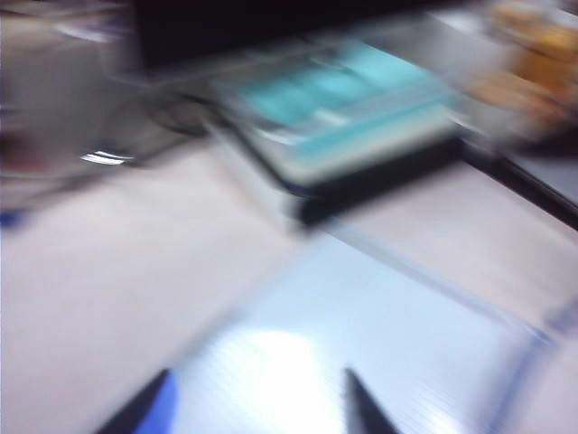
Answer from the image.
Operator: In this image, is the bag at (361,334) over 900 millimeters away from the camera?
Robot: no
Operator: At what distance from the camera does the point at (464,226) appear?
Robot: ~485 millimeters
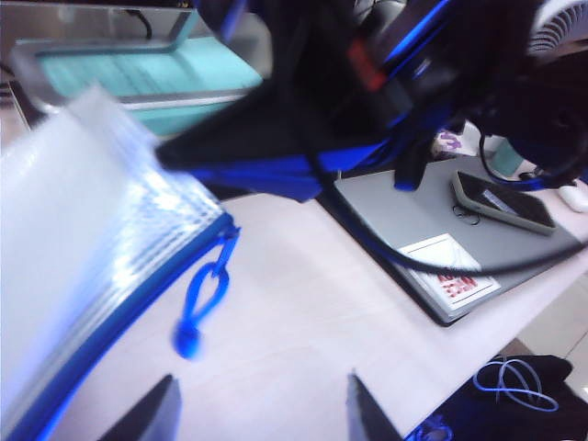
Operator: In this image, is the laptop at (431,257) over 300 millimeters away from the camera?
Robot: yes
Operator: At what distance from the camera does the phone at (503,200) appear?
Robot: ~627 millimeters
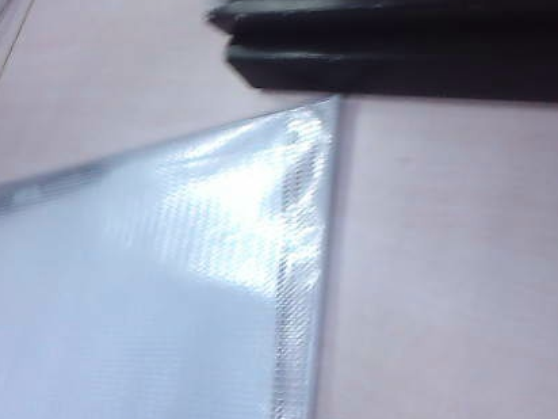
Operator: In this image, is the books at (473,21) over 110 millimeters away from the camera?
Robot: yes
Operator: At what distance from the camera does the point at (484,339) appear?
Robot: ~207 millimeters
